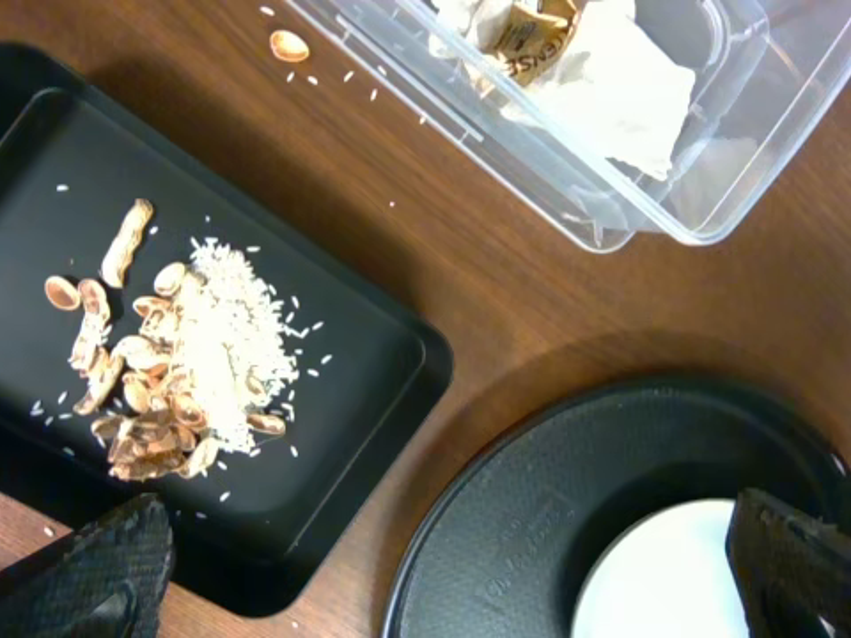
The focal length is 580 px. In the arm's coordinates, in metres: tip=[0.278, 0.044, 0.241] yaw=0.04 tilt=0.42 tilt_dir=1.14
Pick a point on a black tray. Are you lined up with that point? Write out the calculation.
Black tray: at (22, 133)
Spot straight below the gripper: (368, 340)
Error right in the image ~ -0.178 m
Error up in the image ~ 0.109 m
Image right, in the arm's axes = (cos(yaw), sin(yaw)) = (cos(0.04), sin(0.04)) = (0.999, 0.040)
Image up, in the arm's axes = (-sin(yaw), cos(yaw)) = (-0.040, 0.999)
Move = error right * image right + error up * image up = -0.178 * (0.999, 0.040) + 0.109 * (-0.040, 0.999) = (-0.182, 0.102) m
Goal = tip + move = (0.278, 0.044) + (-0.182, 0.102) = (0.096, 0.146) m
Length of the move = sqrt((-0.182)**2 + 0.102**2) = 0.209 m
Lined up (within 0.02 m)? 0.209 >= 0.02, so no
